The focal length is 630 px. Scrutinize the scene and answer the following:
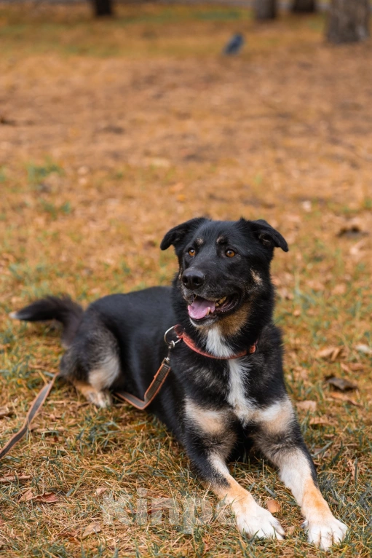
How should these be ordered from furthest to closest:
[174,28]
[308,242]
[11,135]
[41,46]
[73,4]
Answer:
[73,4], [174,28], [41,46], [11,135], [308,242]

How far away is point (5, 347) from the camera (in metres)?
5.22

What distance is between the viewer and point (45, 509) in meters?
3.41

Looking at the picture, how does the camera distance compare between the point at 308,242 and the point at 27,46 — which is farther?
the point at 27,46

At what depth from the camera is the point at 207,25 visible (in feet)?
67.6

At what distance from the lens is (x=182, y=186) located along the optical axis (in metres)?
8.56

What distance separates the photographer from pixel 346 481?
12.1 feet

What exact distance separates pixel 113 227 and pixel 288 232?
2.09 meters

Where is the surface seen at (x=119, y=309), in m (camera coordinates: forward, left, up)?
(4.78, 0.51, -0.23)

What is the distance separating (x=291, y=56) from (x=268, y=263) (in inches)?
472

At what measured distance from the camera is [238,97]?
12.1 metres

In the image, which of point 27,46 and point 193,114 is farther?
point 27,46

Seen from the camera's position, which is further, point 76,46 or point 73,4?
point 73,4

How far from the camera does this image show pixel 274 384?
3.86 meters

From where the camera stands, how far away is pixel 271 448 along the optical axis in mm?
3779

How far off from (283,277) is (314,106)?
6.07 metres

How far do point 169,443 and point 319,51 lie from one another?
12776 millimetres

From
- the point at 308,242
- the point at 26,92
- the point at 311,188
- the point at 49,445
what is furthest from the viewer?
the point at 26,92

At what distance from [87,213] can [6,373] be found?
11.2 feet

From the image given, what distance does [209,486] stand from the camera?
353 cm

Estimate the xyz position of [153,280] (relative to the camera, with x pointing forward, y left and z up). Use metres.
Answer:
(6.43, 0.33, -0.02)

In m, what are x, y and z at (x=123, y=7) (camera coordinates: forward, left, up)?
(25.52, 2.54, 10.99)

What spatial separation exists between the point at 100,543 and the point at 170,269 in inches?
147
